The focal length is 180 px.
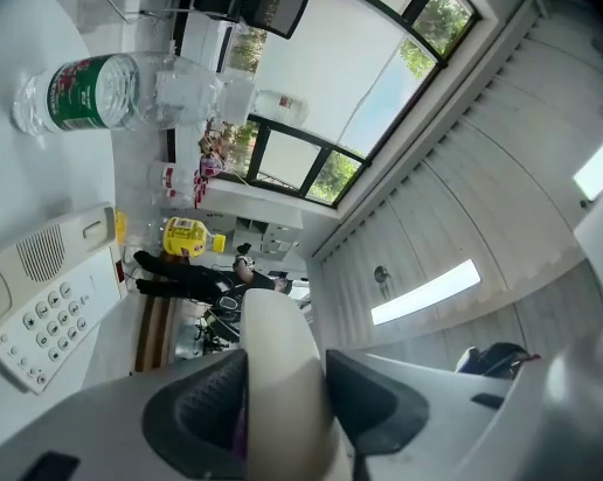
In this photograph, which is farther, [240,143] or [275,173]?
[275,173]

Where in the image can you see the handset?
(284, 360)

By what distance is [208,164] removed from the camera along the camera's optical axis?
6.336 ft

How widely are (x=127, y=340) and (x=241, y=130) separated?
2.660 m

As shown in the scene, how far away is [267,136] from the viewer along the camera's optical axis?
6.660 feet

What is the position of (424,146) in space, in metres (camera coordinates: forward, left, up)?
(1.897, -1.550, 1.209)

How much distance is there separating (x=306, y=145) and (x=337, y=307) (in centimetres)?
267.4

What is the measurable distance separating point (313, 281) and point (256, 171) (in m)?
2.349

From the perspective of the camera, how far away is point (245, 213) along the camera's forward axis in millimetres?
2149

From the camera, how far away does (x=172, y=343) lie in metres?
1.855

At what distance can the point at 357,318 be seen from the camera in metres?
2.524

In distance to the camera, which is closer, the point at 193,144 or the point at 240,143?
the point at 193,144

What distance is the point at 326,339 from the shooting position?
2744mm

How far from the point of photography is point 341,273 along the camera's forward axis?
10.314 feet

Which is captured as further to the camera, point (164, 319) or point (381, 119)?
point (381, 119)

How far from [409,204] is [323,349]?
8.445ft

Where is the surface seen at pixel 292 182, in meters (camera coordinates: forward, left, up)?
(2.738, 0.129, 0.918)

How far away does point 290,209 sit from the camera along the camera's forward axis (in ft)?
8.447
